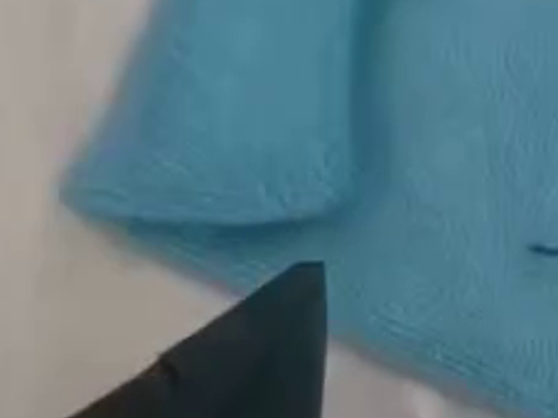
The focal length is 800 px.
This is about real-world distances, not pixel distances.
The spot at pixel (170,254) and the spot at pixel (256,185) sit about 0.9 in from each other.
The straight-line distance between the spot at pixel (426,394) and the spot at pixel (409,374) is 0.2 in.
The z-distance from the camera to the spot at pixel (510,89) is 7.3 in.
